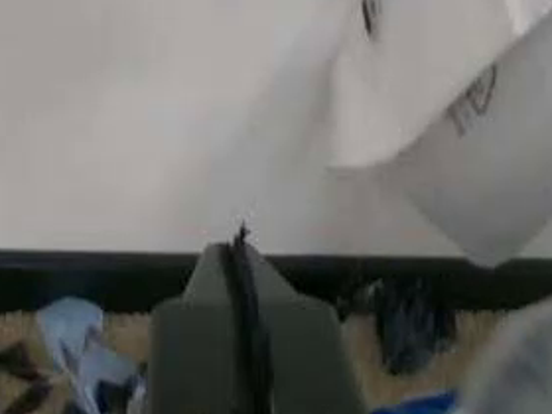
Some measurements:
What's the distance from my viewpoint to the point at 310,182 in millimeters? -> About 465 millimetres.
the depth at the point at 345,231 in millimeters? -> That's 508 millimetres.
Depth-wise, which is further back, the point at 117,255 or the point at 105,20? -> The point at 117,255.
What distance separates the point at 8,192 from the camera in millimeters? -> The point at 8,192 sits about 405 millimetres away.
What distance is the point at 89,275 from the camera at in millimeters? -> Roughly 458 millimetres.
